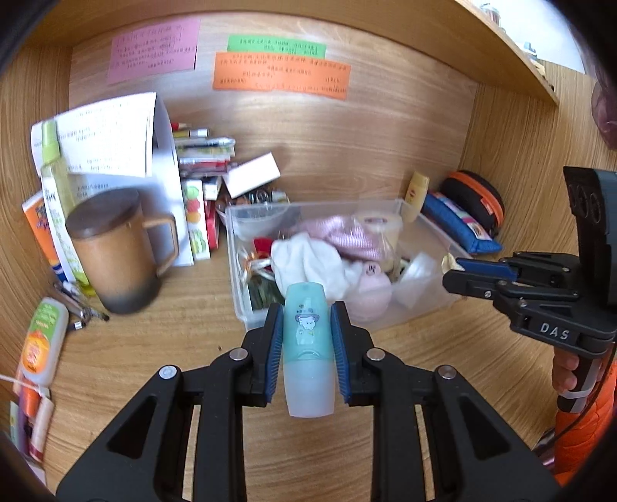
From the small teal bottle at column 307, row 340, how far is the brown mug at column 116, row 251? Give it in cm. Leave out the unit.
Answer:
18.8
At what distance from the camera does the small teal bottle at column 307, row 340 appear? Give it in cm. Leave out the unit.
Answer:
10.7
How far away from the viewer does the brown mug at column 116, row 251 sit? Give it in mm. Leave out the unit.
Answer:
164
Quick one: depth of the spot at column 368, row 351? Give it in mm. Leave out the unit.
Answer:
80
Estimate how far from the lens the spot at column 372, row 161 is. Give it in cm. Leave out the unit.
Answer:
41.5
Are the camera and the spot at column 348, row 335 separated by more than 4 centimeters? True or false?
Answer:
True
